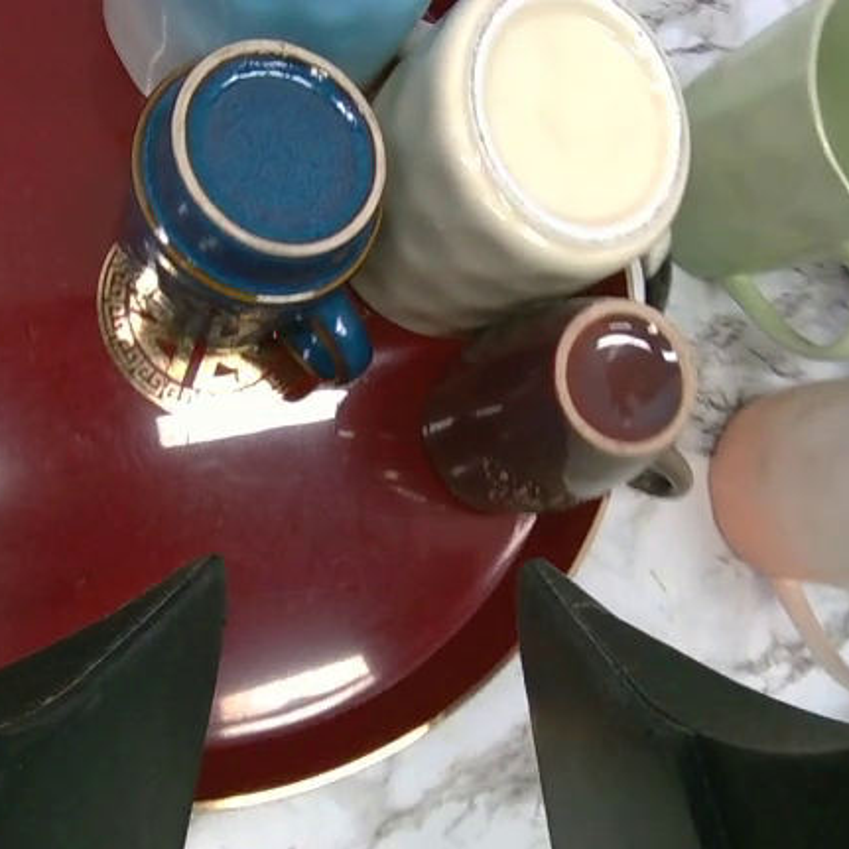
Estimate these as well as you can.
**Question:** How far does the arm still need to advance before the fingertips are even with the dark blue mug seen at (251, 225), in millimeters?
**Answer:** About 73 mm

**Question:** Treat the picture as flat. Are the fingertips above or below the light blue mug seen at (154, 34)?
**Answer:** Below

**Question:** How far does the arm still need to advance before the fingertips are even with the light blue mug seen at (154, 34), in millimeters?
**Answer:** About 145 mm

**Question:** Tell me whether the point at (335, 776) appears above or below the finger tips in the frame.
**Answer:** Below

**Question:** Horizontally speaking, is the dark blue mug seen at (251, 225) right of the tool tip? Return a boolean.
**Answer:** False

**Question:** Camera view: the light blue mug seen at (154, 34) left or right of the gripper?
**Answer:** Left

